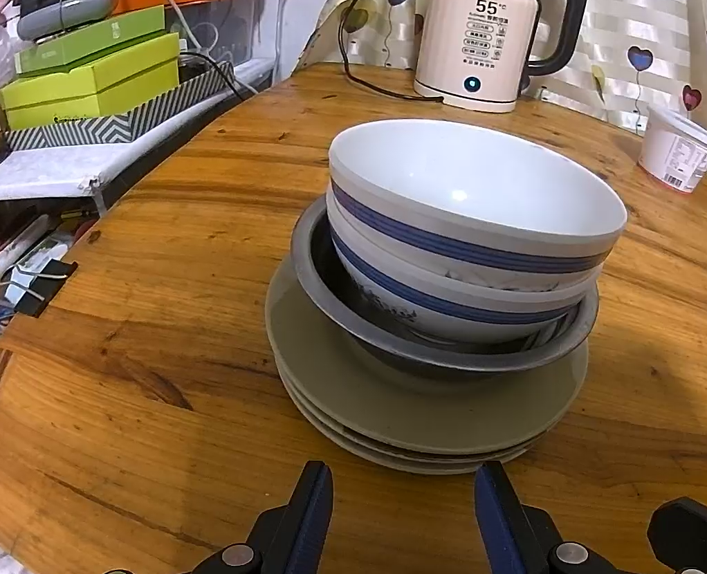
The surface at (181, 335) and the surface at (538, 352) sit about 7.0 in from each other.
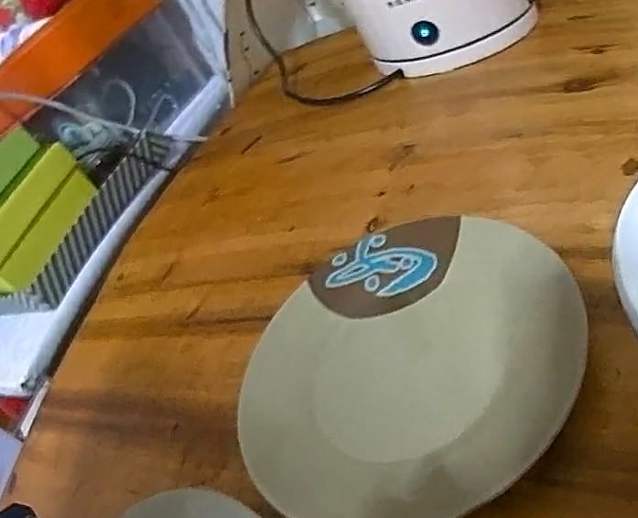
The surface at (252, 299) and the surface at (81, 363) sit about 6.8 in from each other.
